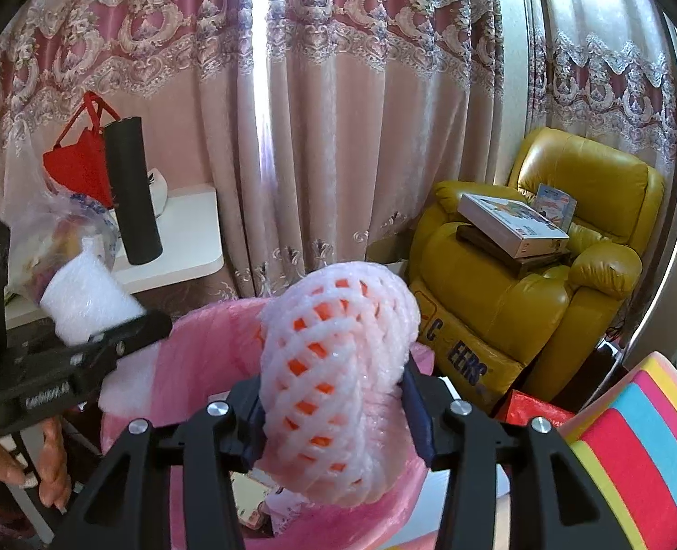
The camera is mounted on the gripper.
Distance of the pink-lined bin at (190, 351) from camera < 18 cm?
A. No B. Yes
A
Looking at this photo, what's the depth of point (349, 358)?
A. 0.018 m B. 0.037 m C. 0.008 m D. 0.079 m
D
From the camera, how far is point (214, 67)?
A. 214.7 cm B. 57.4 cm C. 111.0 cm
B
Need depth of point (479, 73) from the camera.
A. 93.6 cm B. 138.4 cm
A
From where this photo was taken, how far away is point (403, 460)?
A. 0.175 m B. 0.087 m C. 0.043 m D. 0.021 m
B
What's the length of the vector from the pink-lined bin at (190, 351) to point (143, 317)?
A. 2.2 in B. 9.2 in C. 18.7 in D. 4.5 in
D
